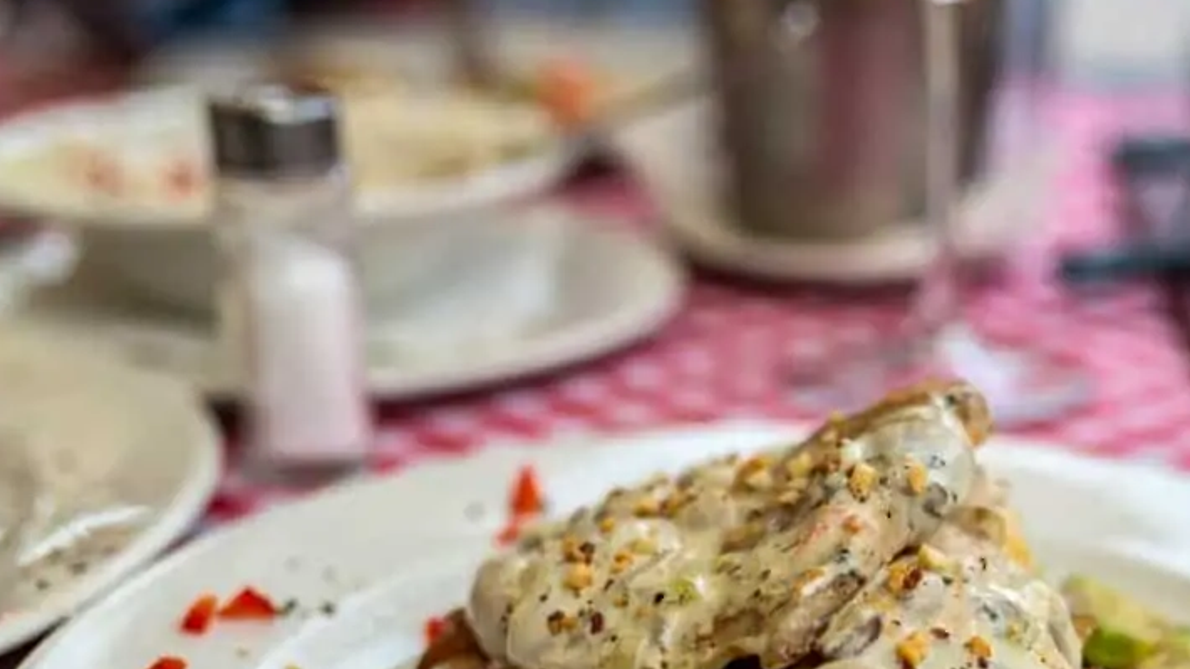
Query: Would you say the white bowl in background sits under 140 centimeters away from the camera?
Result: yes
Query: I need the depth offset of the spot at pixel 869,269 relative to the salt shaker metal cap near 275,131, please.
Result: around 19.2 centimeters
Query: What's the spatial distance between the white bowl in background near 166,185 and the spot at pixel 890,34?
Result: around 21.7 centimeters
Query: Camera distance of the spot at pixel 890,34?
Result: around 85.0 centimeters
Query: How far back from the lens is the glass salt shaker?
Result: around 71.7 centimeters
Query: camera to the spot at pixel 743,145 distance pls
Result: around 89.4 centimeters
